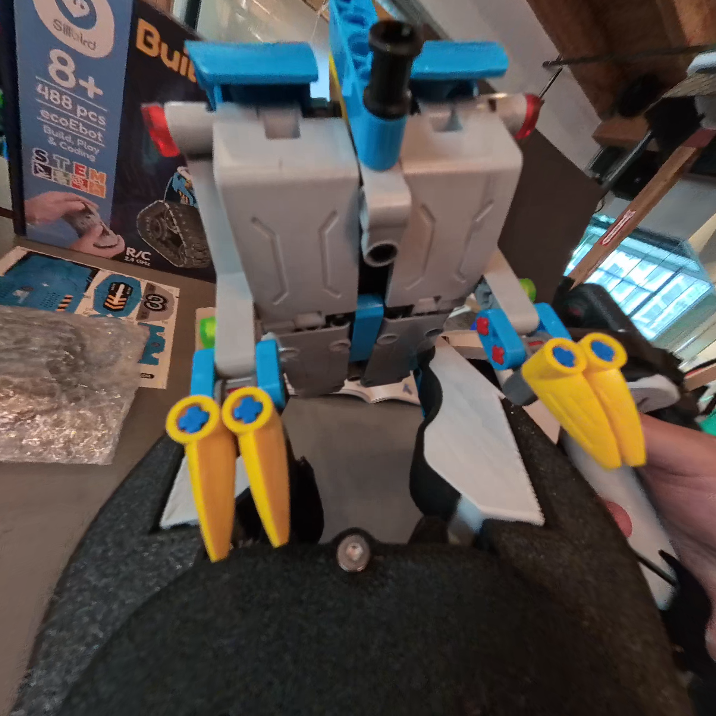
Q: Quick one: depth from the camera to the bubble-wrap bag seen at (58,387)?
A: about 0.153 metres
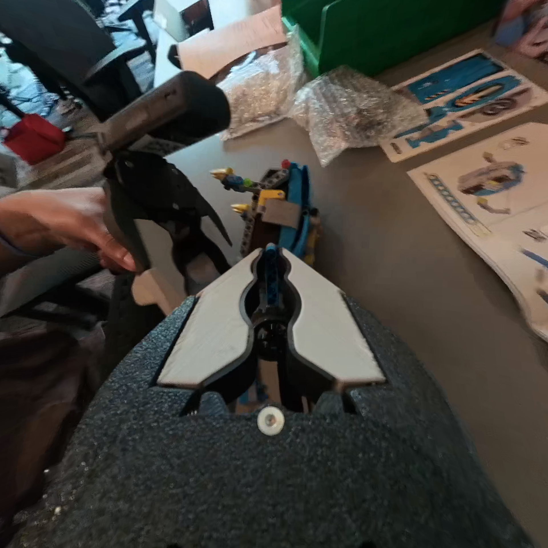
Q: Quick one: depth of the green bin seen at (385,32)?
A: about 0.296 metres
